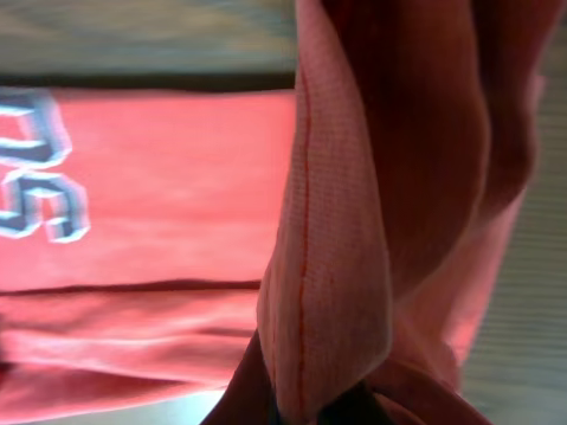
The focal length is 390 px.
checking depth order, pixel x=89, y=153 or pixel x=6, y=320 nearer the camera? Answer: pixel x=89, y=153
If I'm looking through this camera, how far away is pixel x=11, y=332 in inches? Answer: 7.4 in
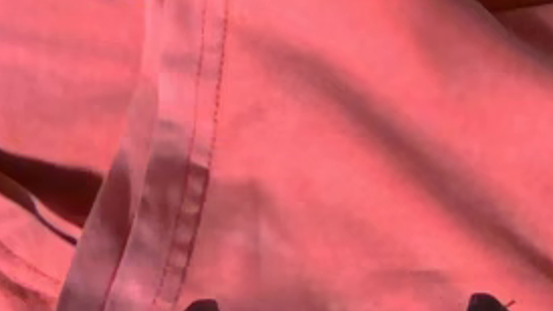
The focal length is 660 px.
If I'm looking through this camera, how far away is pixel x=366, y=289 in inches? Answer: 7.9 in
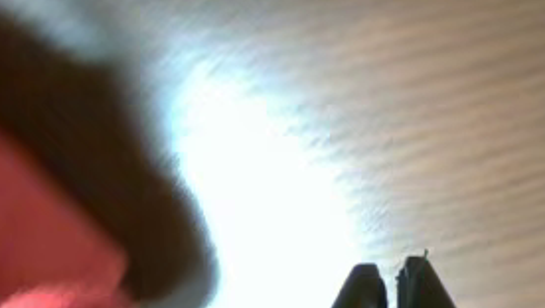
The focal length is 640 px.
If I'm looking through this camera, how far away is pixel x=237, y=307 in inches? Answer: 6.8 in
